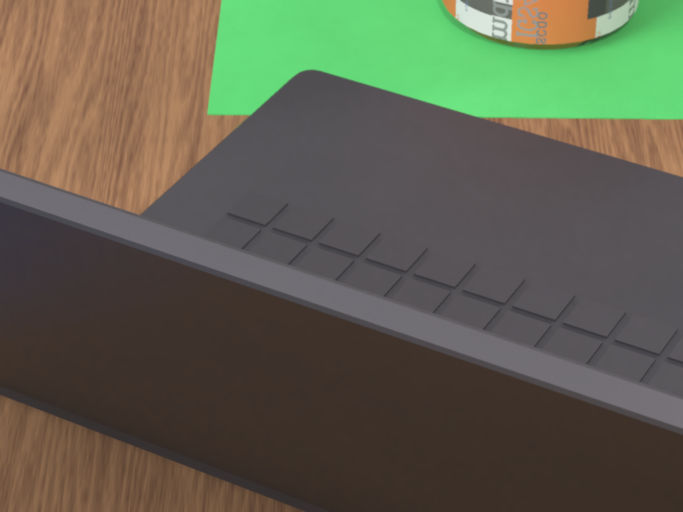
Please tell me the depth of the point at (415, 173) as seen from the camera. (Unit: centimeters) Number only.
85

If you measured straight from the point at (415, 173) to the point at (449, 2) with a ruler, what would you get? (Unit: centimeters) Number only.
13

Estimate how far from the lens the point at (438, 249) is. (Unit: centimeters) Number only.
81

Length of the straight line joining the point at (213, 182) and the point at (121, 159)? (Unit: centimeters) Number only.
5

Can you estimate how far the point at (67, 178) is from the point at (438, 249)? (Unit: centimeters) Number only.
15

Camera-to-point at (67, 178) range? (Unit: centimeters) Number only.
87

Range to the point at (416, 136)? (Unit: centimeters) Number only.
87

Find the distance between the point at (449, 2) and the camera. (Unit: centimeters) Number only.
96

